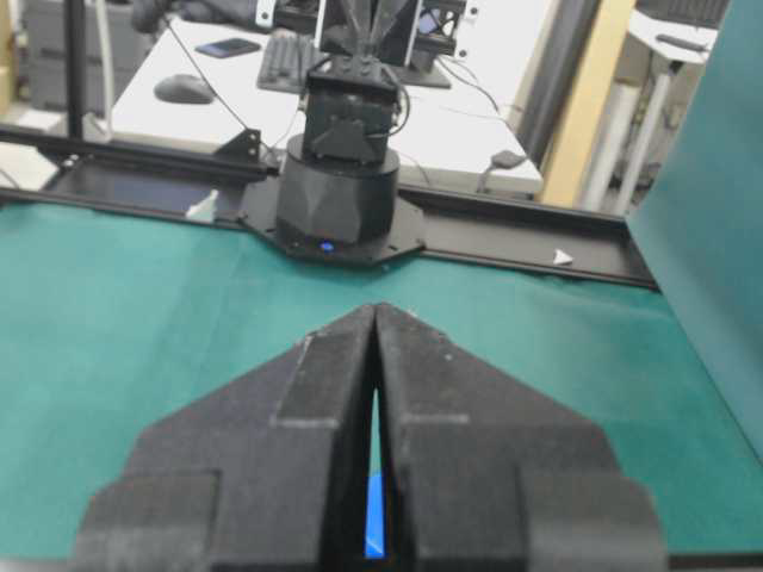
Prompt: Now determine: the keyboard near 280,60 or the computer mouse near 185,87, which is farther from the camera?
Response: The keyboard sits farther back.

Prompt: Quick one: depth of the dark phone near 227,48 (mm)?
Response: That's 1401mm.

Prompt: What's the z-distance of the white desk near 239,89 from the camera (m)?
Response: Maybe 1.205m.

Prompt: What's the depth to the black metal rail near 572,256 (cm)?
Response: The camera is 86.6cm from the black metal rail near 572,256.

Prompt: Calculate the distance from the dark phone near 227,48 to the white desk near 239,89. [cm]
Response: About 24.1cm.

